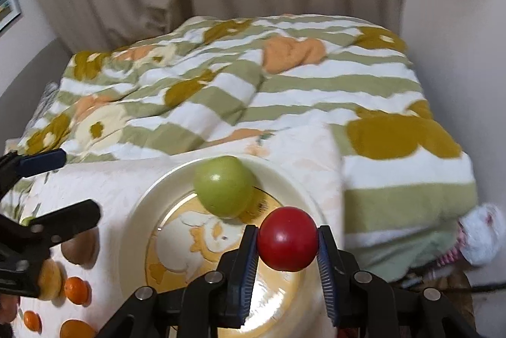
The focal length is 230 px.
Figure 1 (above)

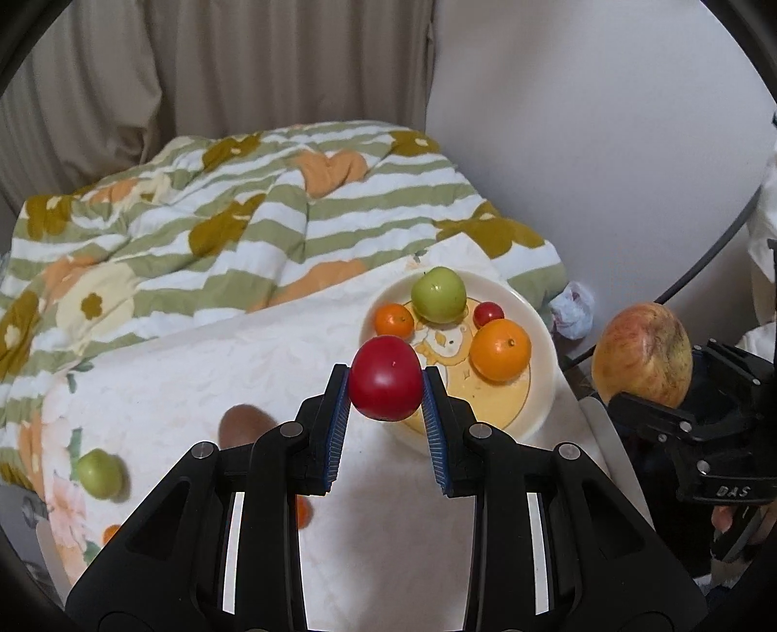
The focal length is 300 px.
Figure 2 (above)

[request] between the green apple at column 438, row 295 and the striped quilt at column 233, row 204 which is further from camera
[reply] striped quilt
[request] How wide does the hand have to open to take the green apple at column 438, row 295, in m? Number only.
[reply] 0.056
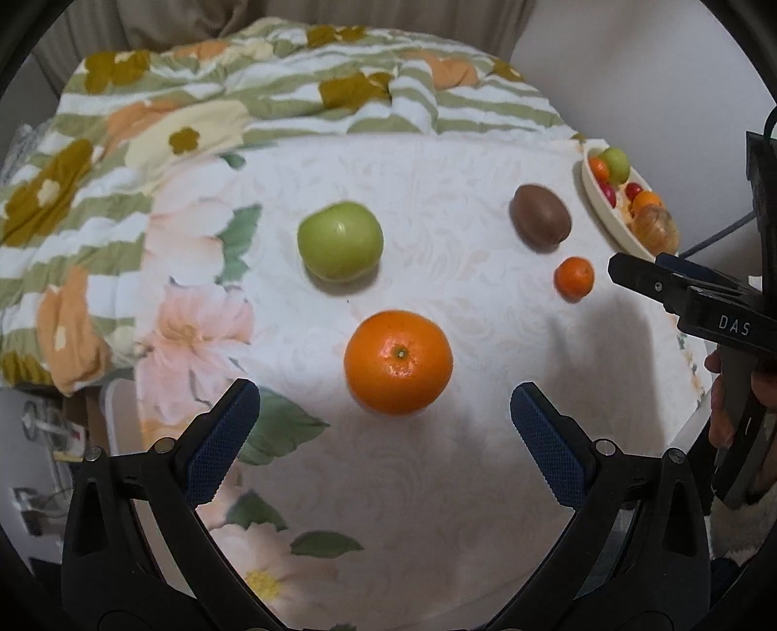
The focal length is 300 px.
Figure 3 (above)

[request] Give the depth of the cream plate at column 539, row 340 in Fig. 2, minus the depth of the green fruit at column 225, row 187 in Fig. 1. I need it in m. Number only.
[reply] 0.092
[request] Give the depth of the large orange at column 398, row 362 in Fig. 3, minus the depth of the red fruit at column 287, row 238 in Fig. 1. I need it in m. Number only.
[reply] 0.037
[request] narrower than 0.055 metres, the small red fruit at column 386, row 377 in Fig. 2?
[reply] yes
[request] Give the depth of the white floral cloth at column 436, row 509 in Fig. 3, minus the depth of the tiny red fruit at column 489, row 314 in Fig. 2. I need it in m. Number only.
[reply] -0.142
